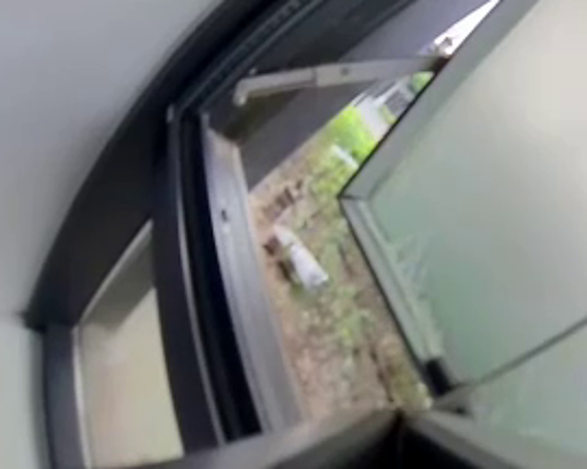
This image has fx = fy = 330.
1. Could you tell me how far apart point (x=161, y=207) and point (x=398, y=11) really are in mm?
393 millimeters
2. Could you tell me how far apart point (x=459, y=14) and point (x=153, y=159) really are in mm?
502 millimeters
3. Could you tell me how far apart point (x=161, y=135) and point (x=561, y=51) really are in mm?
547 millimeters
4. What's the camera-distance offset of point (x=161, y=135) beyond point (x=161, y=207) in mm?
76 millimeters
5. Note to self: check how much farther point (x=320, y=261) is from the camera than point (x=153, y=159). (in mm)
1651 millimeters
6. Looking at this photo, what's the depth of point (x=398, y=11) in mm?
391 millimeters
